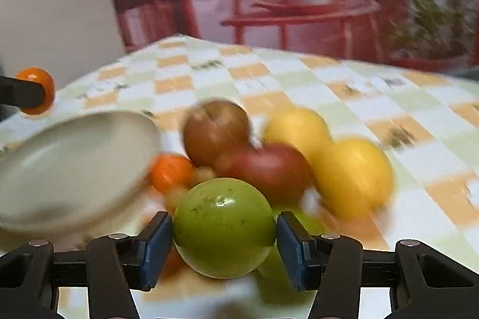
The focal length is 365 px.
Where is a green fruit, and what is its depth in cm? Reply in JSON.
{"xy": [224, 225], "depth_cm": 13.5}
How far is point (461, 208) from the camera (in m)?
0.23
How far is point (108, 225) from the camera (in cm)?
28.0
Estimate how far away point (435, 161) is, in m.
0.28
